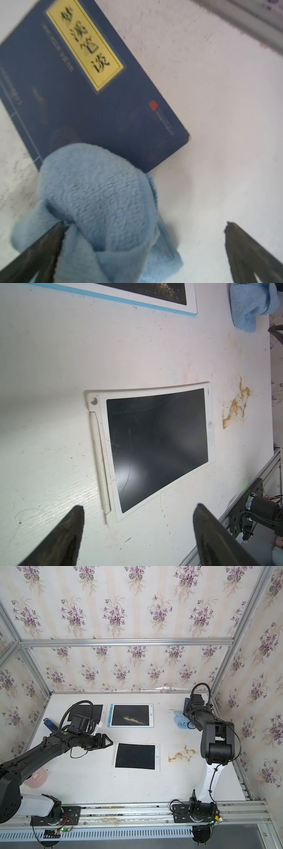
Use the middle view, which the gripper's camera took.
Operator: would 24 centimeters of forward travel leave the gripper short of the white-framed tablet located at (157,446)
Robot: No.
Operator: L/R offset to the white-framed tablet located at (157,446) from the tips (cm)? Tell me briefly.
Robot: I'd say 2.7 centimeters to the right.
